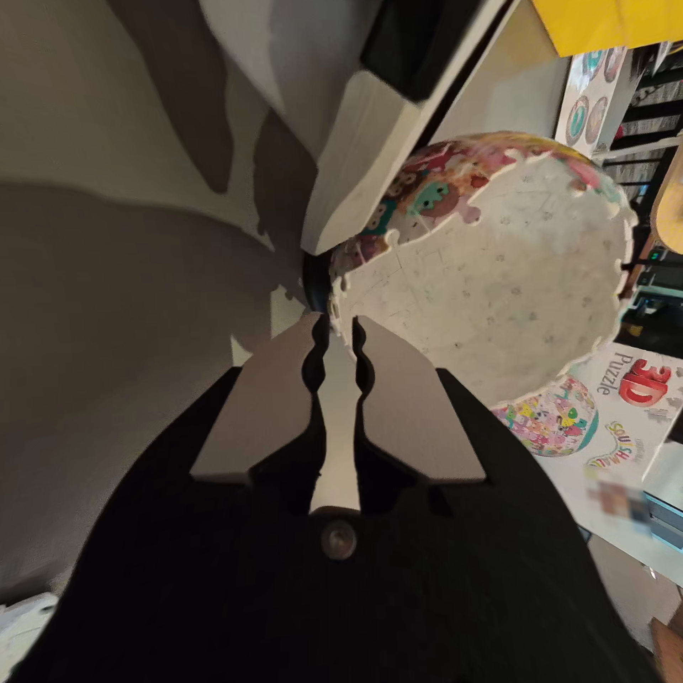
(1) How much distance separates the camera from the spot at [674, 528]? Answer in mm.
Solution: Looks like 1139mm.
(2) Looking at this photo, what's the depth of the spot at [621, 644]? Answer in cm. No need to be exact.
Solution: Its depth is about 4cm.
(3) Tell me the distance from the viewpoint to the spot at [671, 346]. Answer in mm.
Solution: 1183mm.
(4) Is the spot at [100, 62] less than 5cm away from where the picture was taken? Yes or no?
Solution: No
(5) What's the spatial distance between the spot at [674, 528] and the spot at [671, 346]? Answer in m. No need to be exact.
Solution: They're about 0.73m apart.
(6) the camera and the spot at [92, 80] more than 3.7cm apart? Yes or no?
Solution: Yes
